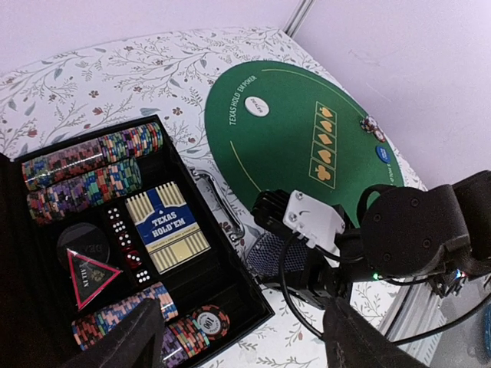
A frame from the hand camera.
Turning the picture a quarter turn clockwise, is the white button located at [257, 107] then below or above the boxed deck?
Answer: below
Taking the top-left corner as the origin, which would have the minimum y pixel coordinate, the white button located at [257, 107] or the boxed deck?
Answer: the white button
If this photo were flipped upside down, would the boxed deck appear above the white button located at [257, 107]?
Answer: yes
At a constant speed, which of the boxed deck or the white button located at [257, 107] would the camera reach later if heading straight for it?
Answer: the white button
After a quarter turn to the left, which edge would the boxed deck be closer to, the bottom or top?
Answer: bottom
